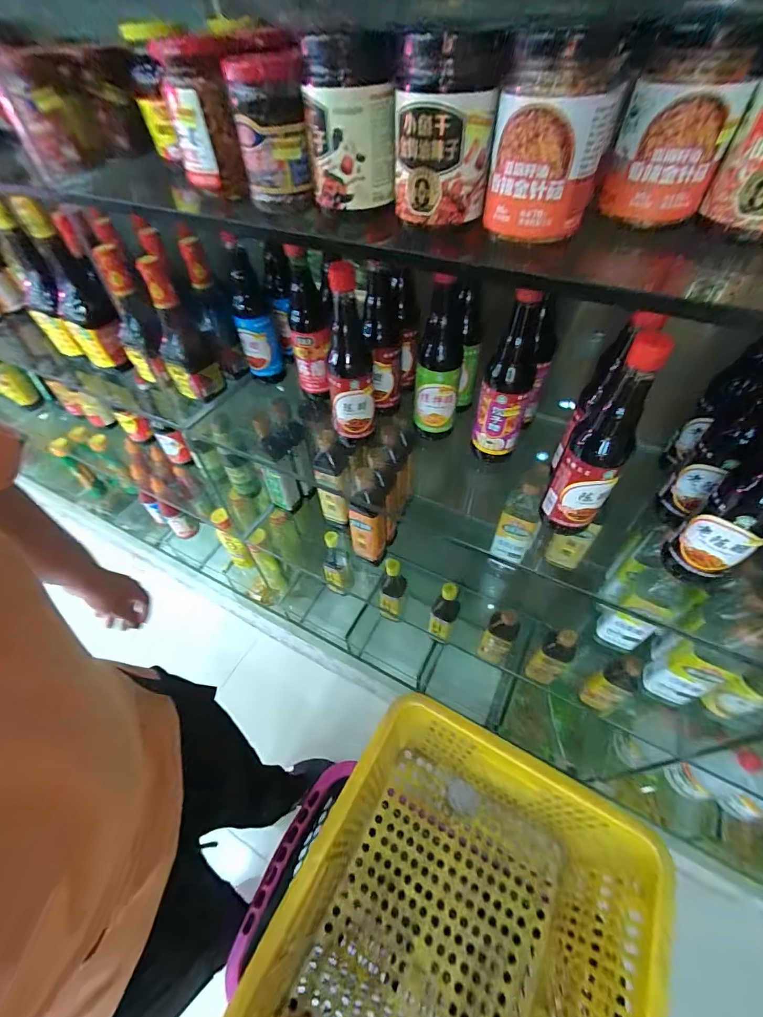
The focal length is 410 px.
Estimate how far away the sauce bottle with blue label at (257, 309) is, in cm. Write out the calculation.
Opposite edges: (228, 235), (272, 383)
Physical size ≈ 24.7 cm
Apparent size = √((272 - 228)² + (383 - 235)²) = 154 px
Depth = focal length · physical size / apparent size = 410 · 24.7 / 154 = 65.8 cm
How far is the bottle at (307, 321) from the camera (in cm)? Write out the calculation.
Opposite edges: (302, 248), (312, 396)
Physical size ≈ 21.6 cm
Apparent size = √((312 - 302)² + (396 - 248)²) = 148 px
Depth = focal length · physical size / apparent size = 410 · 21.6 / 148 = 59.8 cm
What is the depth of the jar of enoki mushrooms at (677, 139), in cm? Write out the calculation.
Opposite edges: (722, 52), (645, 229)
Physical size ≈ 13.6 cm
Apparent size = √((722 - 645)² + (229 - 52)²) = 193 px
Depth = focal length · physical size / apparent size = 410 · 13.6 / 193 = 28.9 cm
